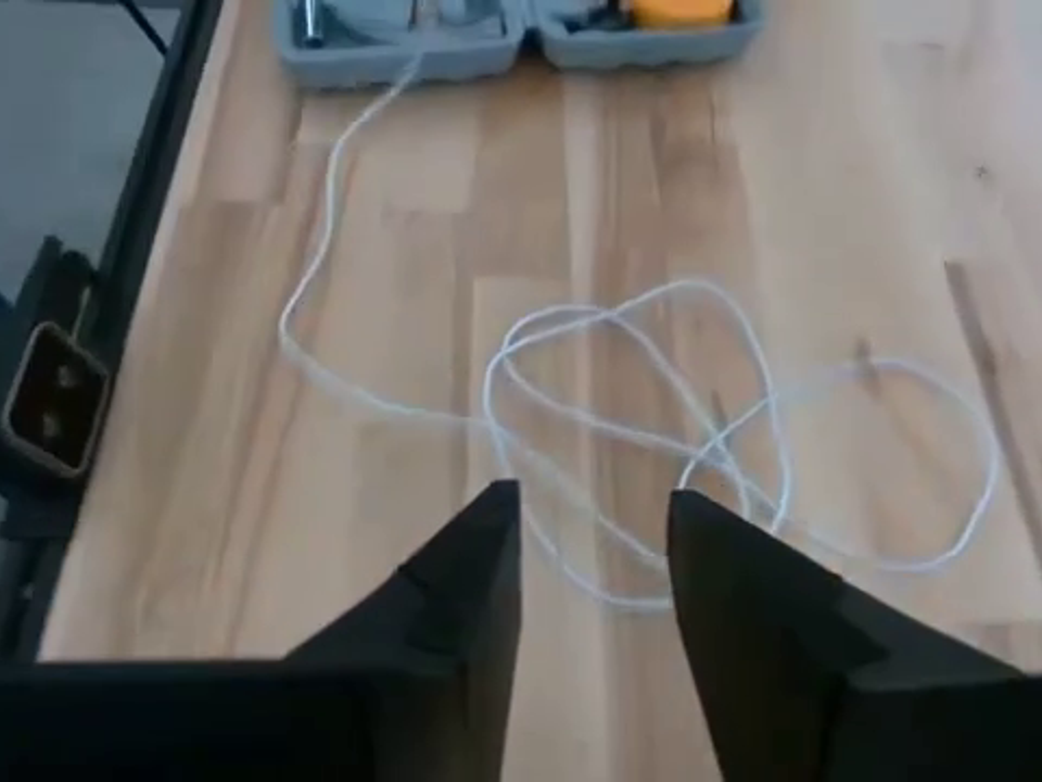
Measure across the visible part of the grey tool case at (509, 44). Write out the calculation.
True size ~ 23.7 cm
Endpoints: (276, 44), (747, 44)
Size in pixels = 747 - 276 = 471 px
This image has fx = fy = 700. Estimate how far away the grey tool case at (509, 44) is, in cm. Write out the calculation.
Distance from the camera = focal length * true size / size in pixels = 700 * 23.7 / 471 = 35.2 cm
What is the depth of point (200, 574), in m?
0.246
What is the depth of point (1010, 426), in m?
0.295
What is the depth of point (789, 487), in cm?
27.6
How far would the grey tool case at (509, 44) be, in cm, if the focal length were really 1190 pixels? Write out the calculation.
Distance from the camera = focal length * true size / size in pixels = 1190 * 23.7 / 471 = 59.9 cm
